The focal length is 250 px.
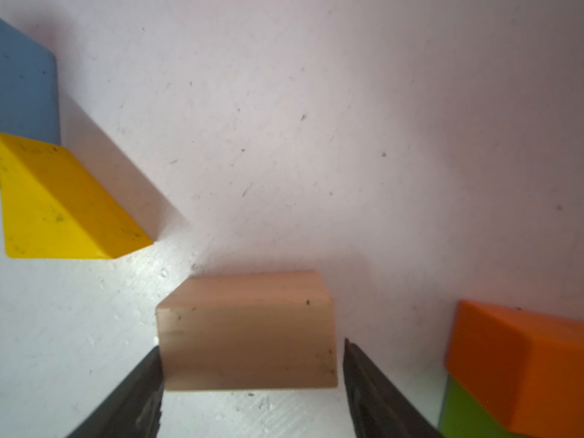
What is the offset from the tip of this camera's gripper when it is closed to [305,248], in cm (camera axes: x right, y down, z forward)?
(1.8, -3.9, 1.5)

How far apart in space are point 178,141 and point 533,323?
150mm

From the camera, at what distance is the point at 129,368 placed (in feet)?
0.354

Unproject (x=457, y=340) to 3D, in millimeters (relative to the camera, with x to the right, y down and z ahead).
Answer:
(68, 47, 112)

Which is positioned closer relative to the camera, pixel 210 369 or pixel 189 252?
pixel 210 369

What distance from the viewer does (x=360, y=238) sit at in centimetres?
11.2

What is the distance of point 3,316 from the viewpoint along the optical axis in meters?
0.100

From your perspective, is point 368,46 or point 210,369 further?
point 368,46

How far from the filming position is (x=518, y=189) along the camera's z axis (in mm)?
116

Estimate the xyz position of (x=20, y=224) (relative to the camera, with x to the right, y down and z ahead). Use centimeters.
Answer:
(-9.8, 0.2, 7.6)

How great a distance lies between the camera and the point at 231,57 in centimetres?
9.9

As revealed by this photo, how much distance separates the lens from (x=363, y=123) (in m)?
0.107

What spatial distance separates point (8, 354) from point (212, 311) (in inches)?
4.72

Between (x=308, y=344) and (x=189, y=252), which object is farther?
(x=189, y=252)

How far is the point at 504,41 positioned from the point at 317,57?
0.242ft

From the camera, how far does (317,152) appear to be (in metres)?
0.106

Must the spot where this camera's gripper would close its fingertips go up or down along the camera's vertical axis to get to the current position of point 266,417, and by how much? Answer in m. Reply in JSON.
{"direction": "down", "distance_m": 0.038}

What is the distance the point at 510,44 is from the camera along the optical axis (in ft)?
0.361

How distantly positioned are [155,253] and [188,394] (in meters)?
0.066

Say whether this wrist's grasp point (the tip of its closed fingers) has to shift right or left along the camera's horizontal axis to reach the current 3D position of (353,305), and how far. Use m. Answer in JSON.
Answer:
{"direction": "right", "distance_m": 0.039}

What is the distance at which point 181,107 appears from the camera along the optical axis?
0.325 ft

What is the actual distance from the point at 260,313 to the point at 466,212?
96 millimetres

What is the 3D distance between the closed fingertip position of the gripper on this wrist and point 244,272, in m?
0.033

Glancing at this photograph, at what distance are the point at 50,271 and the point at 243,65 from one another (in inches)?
4.89

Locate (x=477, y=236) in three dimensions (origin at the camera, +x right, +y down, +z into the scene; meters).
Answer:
(0.078, 0.007, 0.117)
